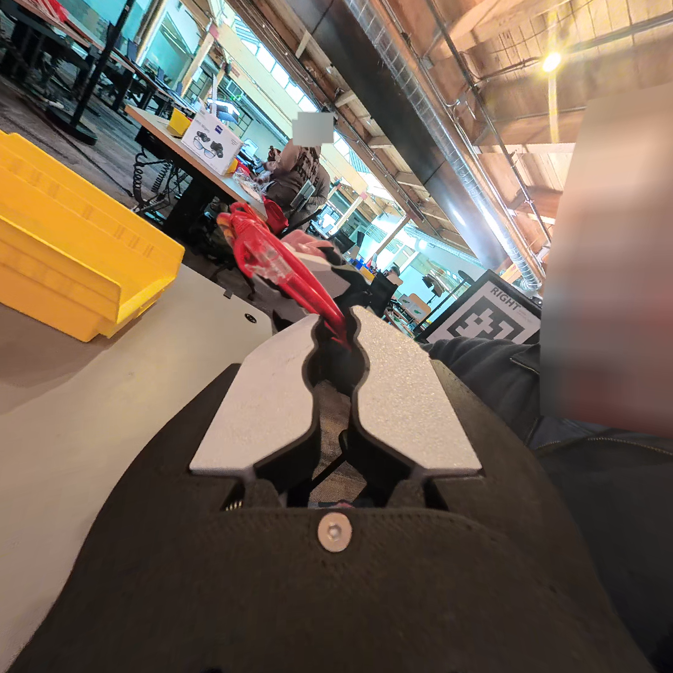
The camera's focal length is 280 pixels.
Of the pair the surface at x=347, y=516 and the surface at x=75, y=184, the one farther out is the surface at x=75, y=184.
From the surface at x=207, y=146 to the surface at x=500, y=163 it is 4241mm.
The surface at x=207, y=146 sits 1577mm from the camera.
